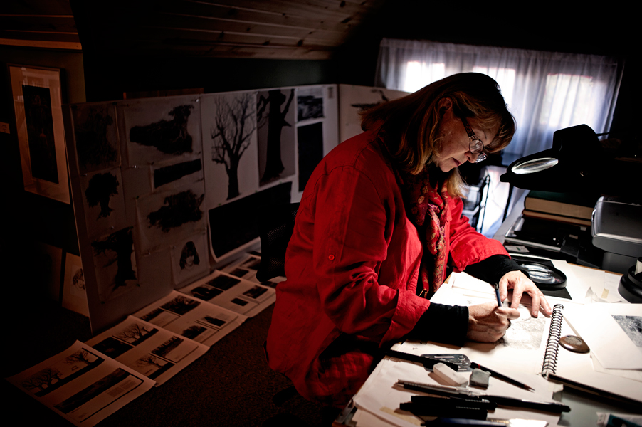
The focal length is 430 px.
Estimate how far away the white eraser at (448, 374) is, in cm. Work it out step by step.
Opposite edges: (433, 365), (465, 386)
True span ≈ 8.8 cm
Span in pixels = √((465 − 433)² + (386 − 365)²) = 38 px
Depth = focal length × true span / span in pixels = 430 × 8.8 / 38 = 99.6 cm
